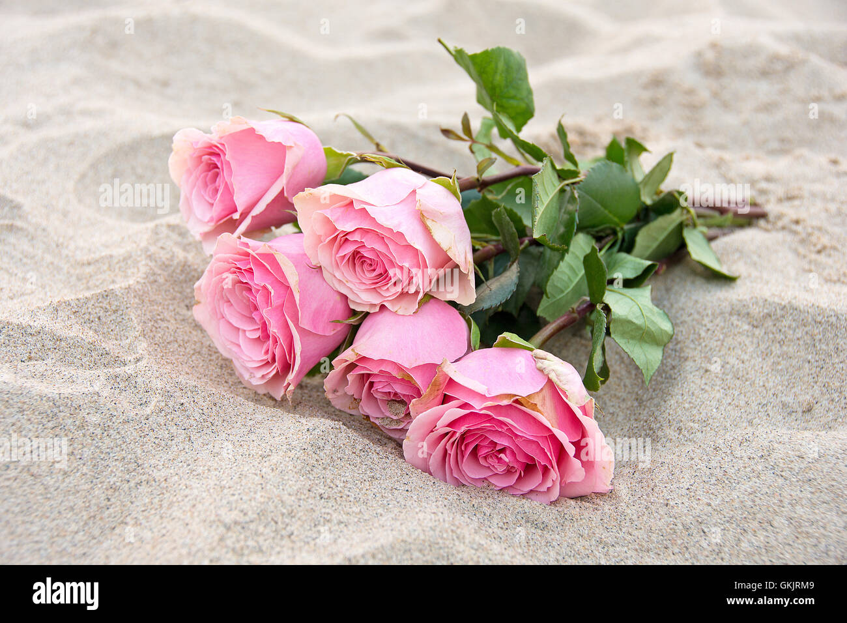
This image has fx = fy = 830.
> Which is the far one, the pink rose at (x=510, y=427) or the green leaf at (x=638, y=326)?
Farther: the green leaf
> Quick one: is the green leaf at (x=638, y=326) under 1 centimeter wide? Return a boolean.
False
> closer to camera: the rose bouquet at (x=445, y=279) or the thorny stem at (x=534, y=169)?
the rose bouquet
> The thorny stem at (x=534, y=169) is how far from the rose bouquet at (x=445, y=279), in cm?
Roughly 8.9 centimeters in a straight line.
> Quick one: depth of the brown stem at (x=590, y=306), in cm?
Maybe 32.9 centimeters.
